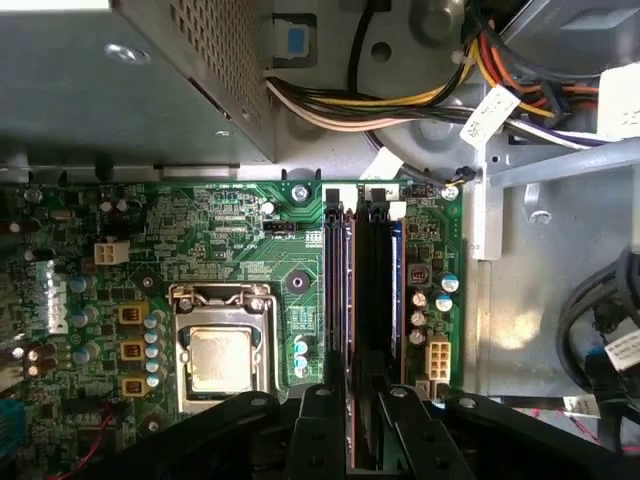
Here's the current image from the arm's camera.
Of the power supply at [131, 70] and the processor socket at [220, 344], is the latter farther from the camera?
Yep
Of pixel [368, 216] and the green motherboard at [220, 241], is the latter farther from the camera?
Yep
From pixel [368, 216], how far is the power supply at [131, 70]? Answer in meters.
Approx. 0.112 meters
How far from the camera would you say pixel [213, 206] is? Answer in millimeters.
Approx. 193 millimeters
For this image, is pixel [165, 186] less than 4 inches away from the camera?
Nope
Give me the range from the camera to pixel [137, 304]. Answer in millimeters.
Approx. 192 millimeters
